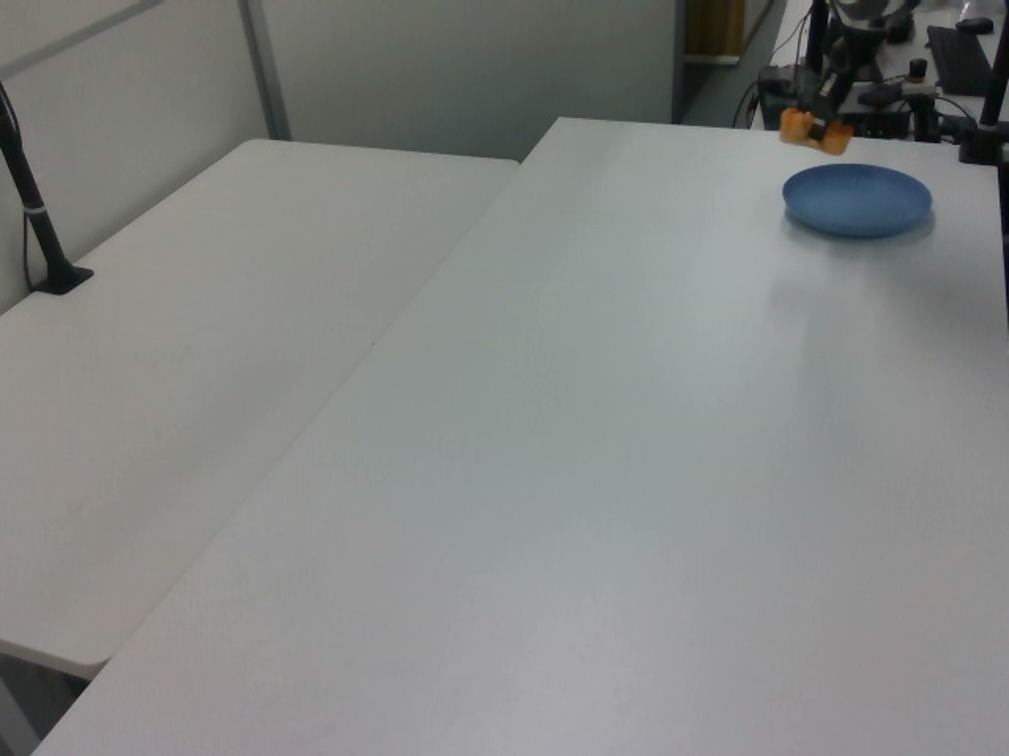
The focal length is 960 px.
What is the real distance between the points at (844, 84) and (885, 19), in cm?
10.4
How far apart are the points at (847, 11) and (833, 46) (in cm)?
15.0
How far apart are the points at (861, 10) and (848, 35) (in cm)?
16.8
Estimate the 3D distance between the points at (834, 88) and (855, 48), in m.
0.06
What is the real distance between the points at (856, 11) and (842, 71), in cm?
17.9
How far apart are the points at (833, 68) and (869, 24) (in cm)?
7.6
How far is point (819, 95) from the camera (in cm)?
132.8
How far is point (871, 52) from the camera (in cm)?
130.2
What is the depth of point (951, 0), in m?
1.17
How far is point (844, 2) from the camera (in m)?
1.15
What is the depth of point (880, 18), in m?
1.25
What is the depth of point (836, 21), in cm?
130.6
